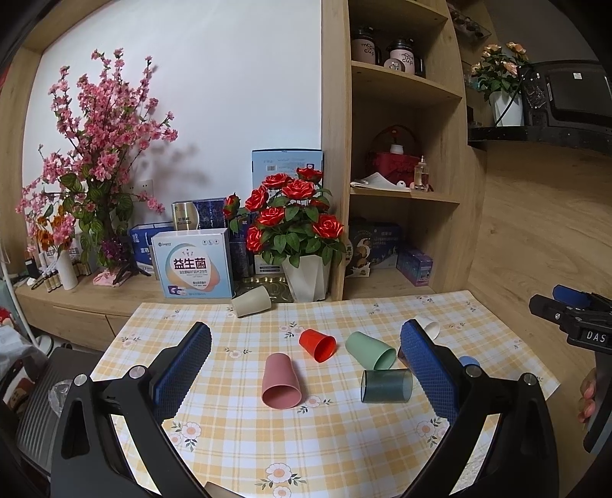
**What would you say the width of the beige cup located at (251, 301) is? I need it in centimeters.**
~7 cm

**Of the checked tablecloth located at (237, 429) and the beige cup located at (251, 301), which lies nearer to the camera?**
The checked tablecloth

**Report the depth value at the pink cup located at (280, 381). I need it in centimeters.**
~36 cm

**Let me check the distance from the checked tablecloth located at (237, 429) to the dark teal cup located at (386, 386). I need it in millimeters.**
~280 mm

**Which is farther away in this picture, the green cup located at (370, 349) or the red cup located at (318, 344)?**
The red cup

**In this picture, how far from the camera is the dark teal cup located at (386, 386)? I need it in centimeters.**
~36 cm

